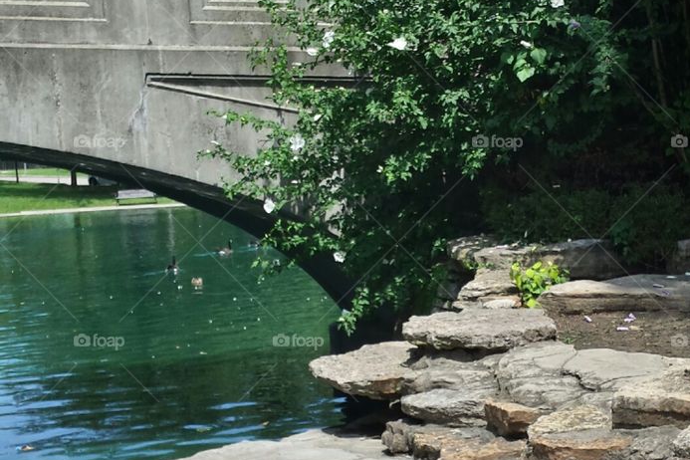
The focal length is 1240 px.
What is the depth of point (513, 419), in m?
5.004
